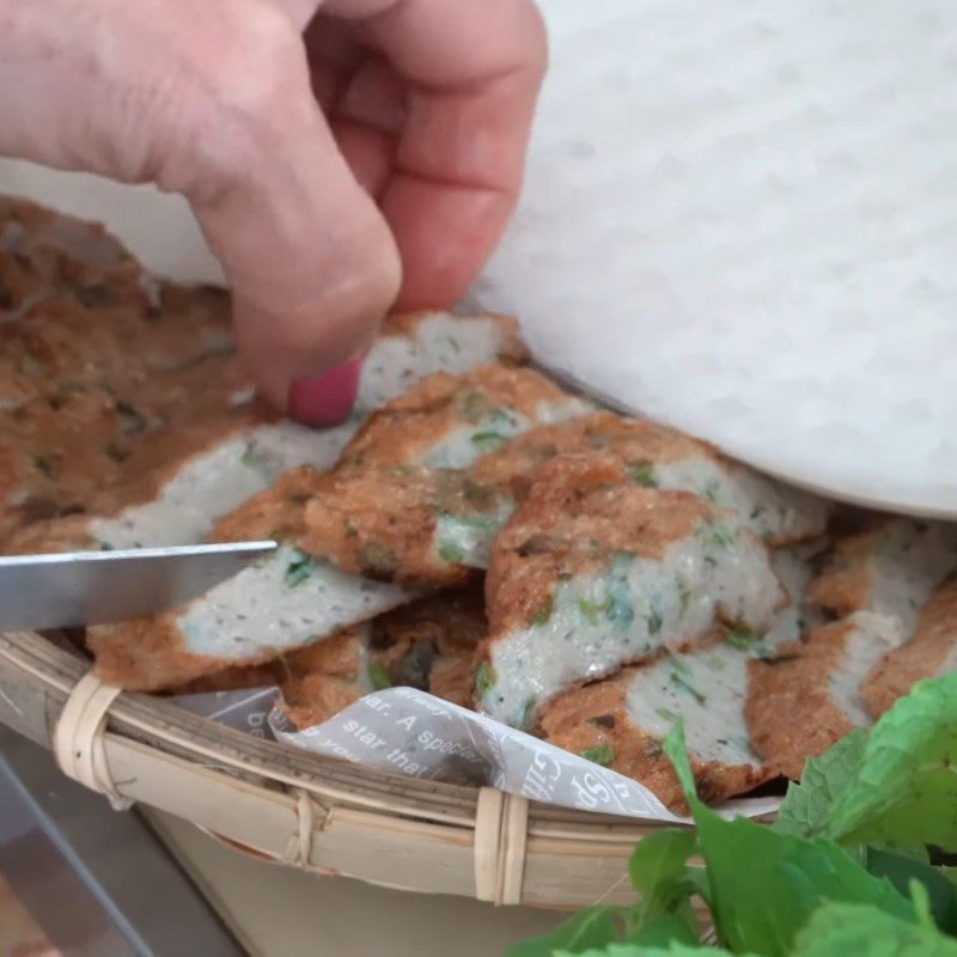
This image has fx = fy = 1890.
the fried fish cake located at x=660, y=473 camera distance	16 in.
the paper wrapper camera range	15 in.
